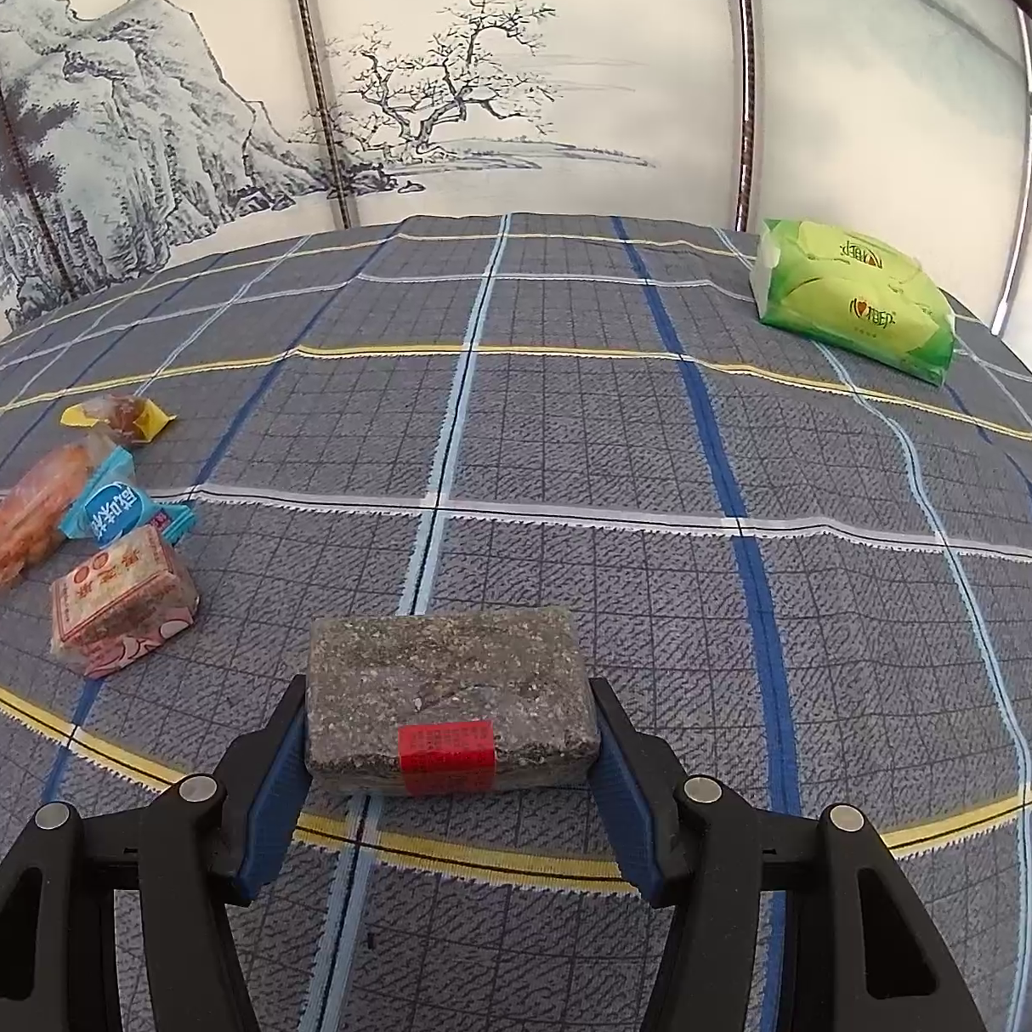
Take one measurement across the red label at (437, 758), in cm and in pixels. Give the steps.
Real size ≈ 1.7 cm
Edge pixels: (399, 761), (494, 755)
Size in the image = √((494 − 399)² + (761 − 755)²) = 95 px
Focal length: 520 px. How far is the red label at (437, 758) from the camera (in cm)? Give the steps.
Distance from the camera = focal length × real size ÷ size in the image = 520 × 1.7 ÷ 95 = 9.3 cm
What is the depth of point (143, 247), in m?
0.580
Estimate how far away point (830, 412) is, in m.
0.190
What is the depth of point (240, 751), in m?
0.082
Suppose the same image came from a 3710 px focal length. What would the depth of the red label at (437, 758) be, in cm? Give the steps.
Distance from the camera = focal length × real size ÷ size in the image = 3710 × 1.7 ÷ 95 = 66.4 cm
